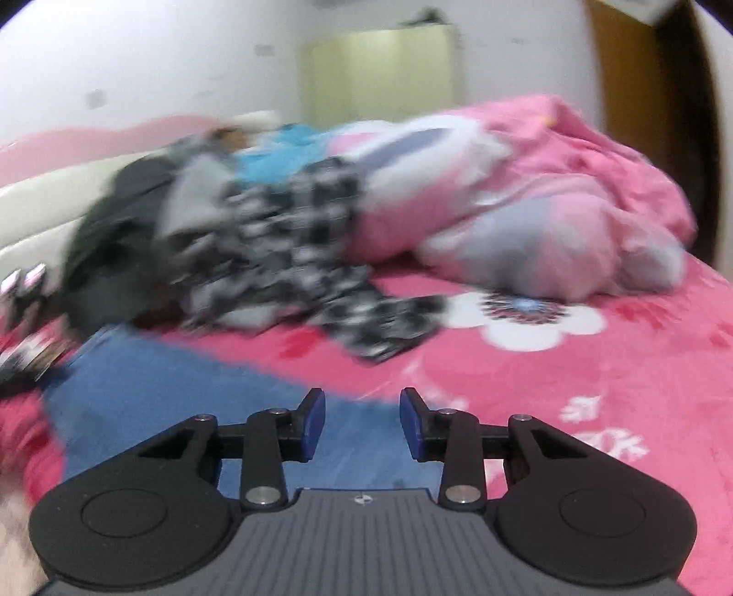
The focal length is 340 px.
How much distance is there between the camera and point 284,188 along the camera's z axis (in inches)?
20.08

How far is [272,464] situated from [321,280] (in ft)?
1.415

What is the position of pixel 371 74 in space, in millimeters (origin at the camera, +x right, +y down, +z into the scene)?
(43, -1534, 1808)

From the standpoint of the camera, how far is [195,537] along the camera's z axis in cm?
4.2

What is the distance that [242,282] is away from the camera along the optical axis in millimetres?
452

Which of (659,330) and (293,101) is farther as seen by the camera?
(293,101)

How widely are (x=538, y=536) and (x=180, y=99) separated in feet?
5.839

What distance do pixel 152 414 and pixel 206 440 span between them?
23.7cm

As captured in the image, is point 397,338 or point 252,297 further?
point 252,297

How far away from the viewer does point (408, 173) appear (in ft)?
1.694

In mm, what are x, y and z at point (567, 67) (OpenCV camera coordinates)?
(1422, -1732, 1612)

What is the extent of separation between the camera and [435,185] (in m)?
0.520

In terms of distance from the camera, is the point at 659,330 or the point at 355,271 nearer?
the point at 659,330

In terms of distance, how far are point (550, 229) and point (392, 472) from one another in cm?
39.6

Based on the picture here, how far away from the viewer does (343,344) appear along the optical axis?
0.389m

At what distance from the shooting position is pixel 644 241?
0.409 m

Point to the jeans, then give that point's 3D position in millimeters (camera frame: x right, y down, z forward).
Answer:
(160,390), at (-193, 72, 278)

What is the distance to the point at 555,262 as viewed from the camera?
0.426 m

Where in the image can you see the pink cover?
[572,366]
